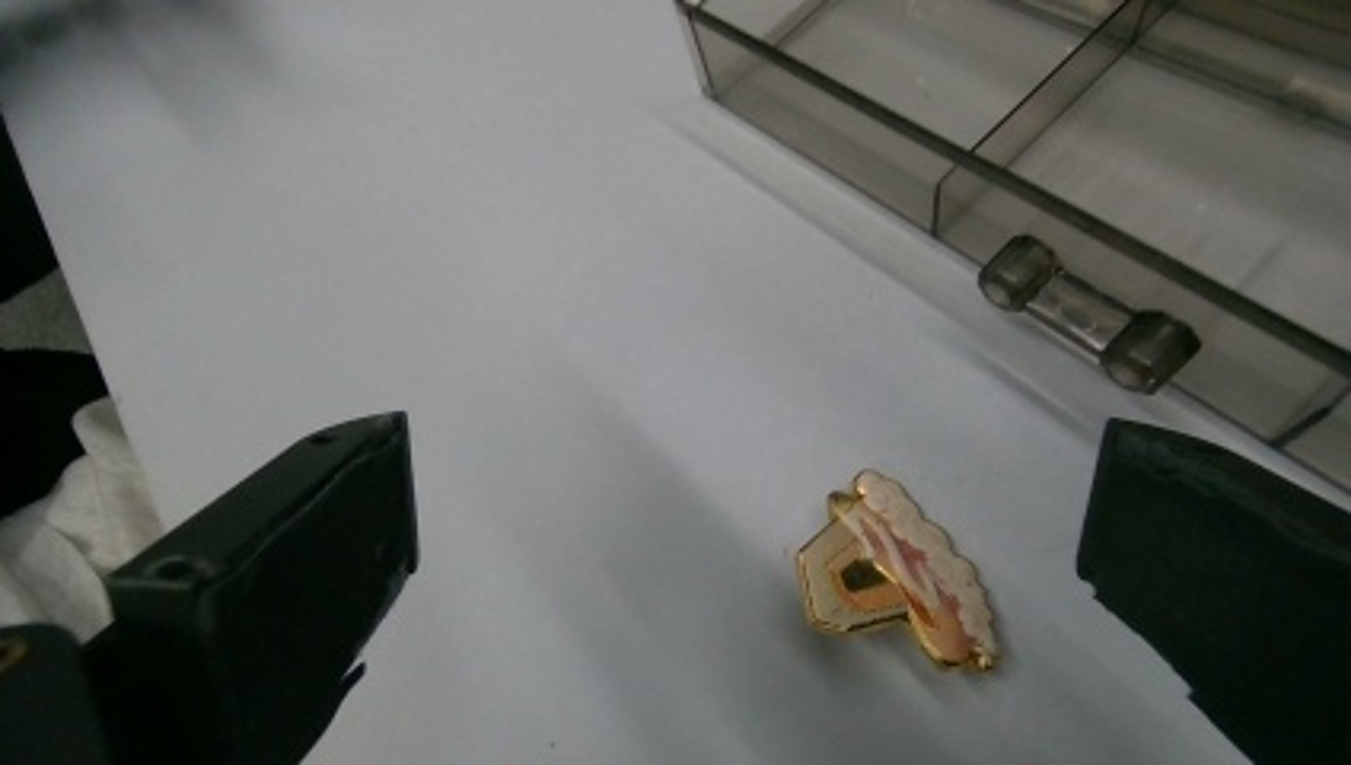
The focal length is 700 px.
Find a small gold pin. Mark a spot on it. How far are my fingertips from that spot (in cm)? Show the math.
Where the fingertips would meet: at (729, 423), depth: about 11.2 cm
Small gold pin: at (884, 575), depth: about 11.8 cm
Forward = object depth - fingertip depth = 11.8 - 11.2 = 0.6 cm
Right of the fingertips: about 2.7 cm
Down from the fingertips: about 2.6 cm
Distance = sqrt(forward^2 + right^2 + down^2) = sqrt(0.6^2 + 2.7^2 + 2.6^2) = 3.8 cm
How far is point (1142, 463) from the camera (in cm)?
7.5
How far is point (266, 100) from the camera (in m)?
0.25
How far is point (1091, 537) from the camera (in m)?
0.08
